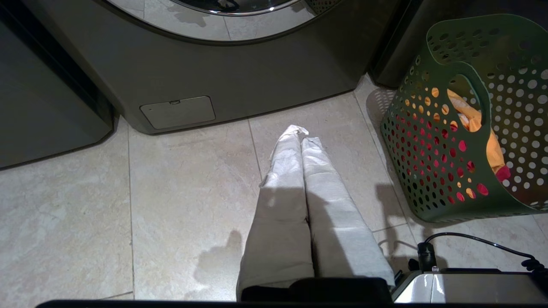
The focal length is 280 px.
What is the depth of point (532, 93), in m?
0.584
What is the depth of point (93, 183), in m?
0.703
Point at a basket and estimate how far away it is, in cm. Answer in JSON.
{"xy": [482, 58], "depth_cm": 65.0}
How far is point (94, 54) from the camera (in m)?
0.473
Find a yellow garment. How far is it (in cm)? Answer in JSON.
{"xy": [471, 116], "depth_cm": 62.1}
